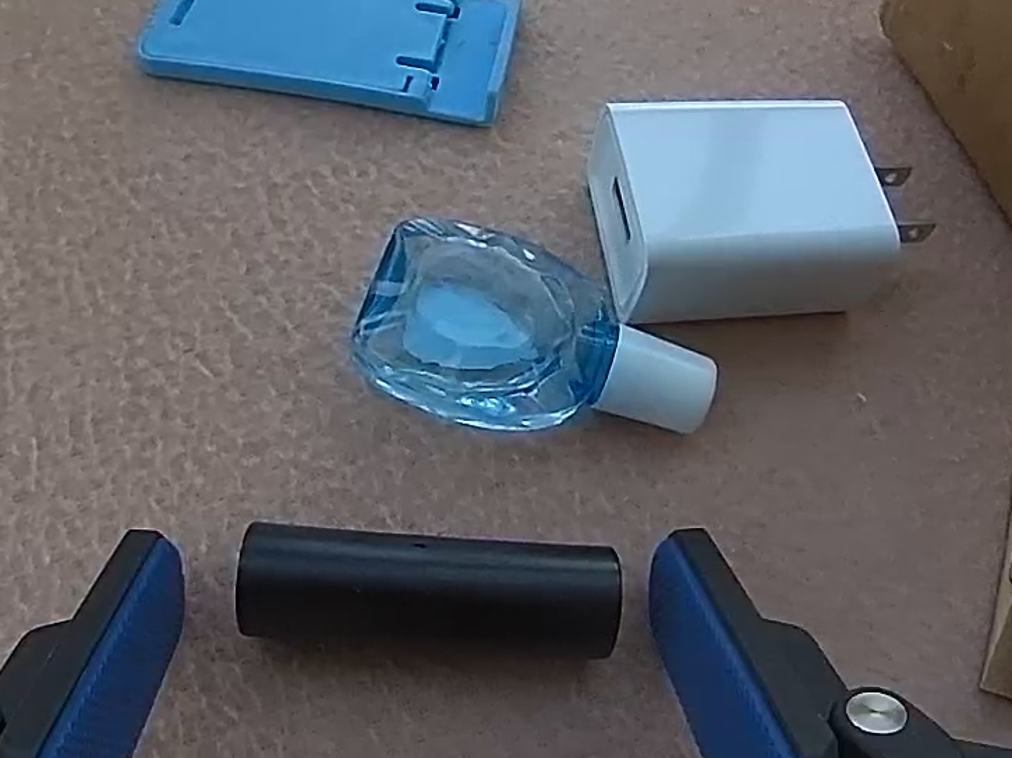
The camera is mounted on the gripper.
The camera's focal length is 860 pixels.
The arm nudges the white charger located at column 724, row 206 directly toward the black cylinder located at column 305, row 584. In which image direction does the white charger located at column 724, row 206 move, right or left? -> left
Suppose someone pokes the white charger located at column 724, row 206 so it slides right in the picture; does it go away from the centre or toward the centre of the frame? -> away from the centre
